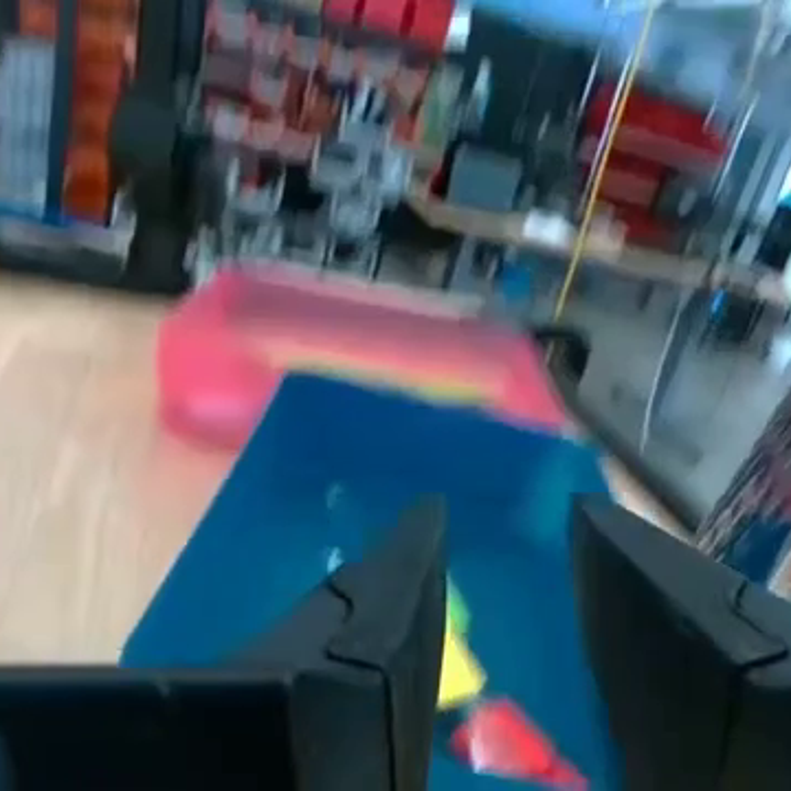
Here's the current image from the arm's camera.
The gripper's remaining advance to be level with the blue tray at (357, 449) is 29.5cm.
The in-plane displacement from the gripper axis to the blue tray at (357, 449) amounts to 5.8cm left and 12.3cm down.
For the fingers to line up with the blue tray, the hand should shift 5.8cm left.
